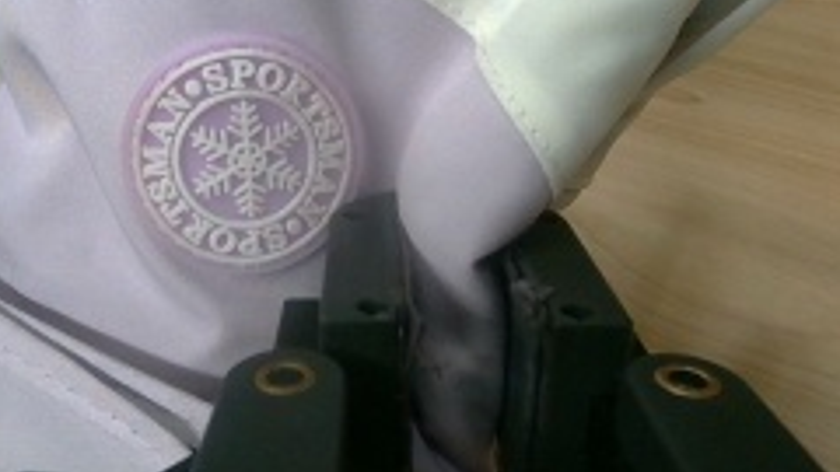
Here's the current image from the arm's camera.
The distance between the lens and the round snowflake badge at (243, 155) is 92 mm.
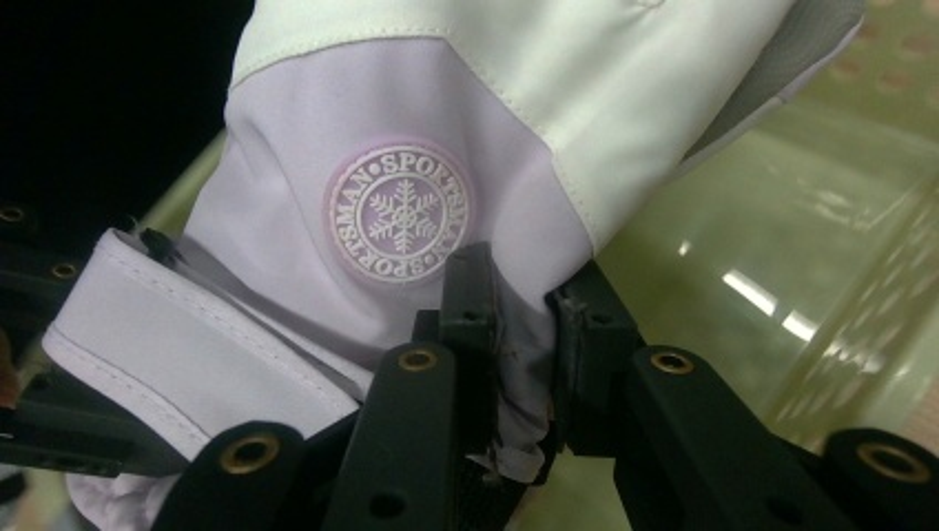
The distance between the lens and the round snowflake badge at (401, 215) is 92 mm.
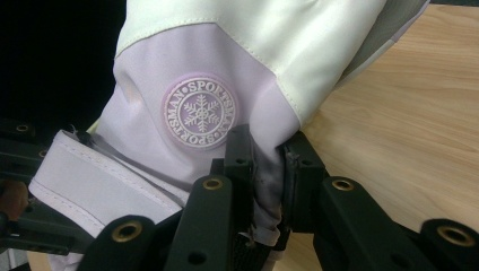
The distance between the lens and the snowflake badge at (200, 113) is 93 mm.
